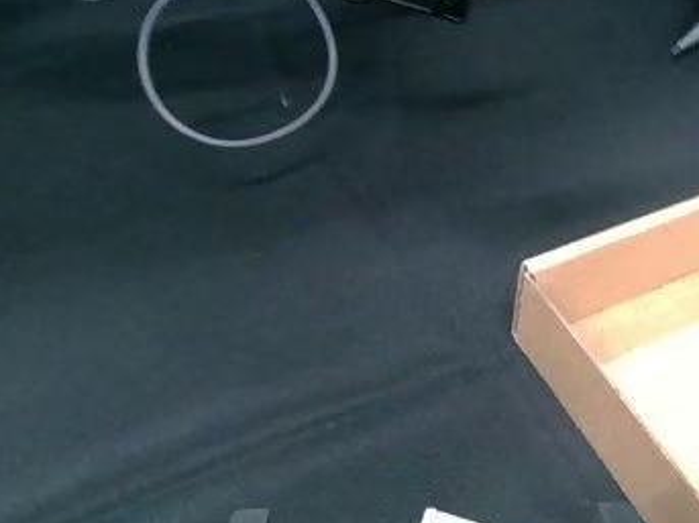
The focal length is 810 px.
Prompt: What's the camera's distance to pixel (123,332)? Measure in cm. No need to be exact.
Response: 31

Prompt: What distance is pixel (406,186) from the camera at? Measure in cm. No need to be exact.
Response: 36

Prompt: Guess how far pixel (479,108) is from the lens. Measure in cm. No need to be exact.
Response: 40

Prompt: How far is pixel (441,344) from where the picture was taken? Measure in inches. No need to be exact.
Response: 12

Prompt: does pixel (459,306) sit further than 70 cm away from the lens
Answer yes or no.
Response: no

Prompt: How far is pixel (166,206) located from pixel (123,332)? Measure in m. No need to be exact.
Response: 0.07

